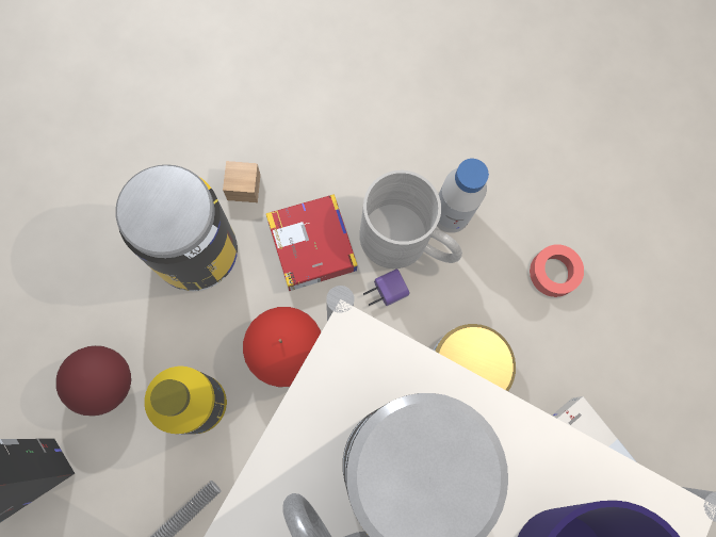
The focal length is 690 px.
depth reading for the jar located at x=177, y=227: 59.5 cm
depth of the bolt located at x=189, y=510: 65.8 cm
the ball located at x=93, y=380 camera distance: 63.8 cm
